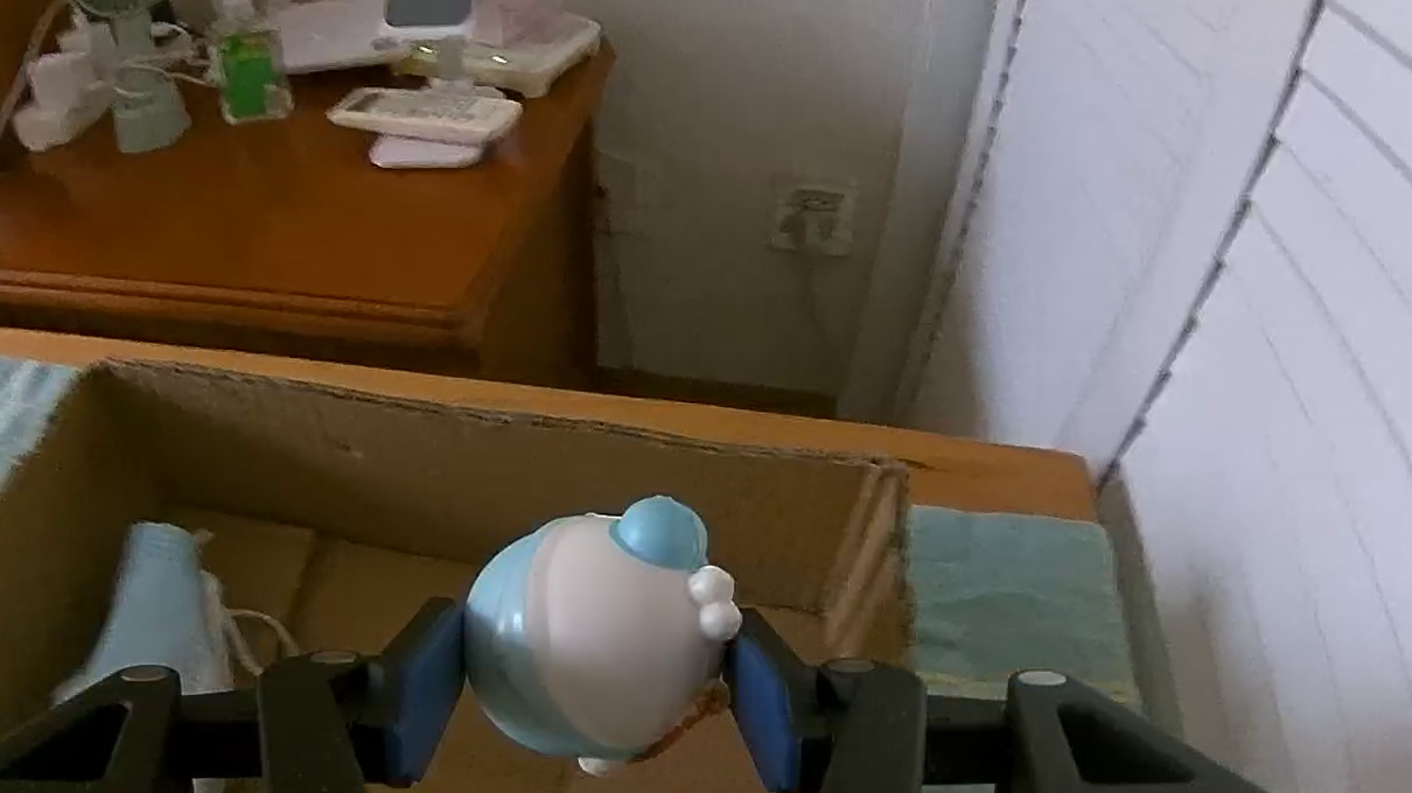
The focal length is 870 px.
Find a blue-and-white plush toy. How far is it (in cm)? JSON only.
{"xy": [598, 650], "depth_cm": 12.2}
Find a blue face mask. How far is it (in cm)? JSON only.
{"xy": [160, 615], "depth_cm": 20.0}
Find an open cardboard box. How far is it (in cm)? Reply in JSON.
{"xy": [440, 463], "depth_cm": 22.4}
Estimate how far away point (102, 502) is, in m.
0.228
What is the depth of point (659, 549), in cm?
12.9
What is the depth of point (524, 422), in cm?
20.8
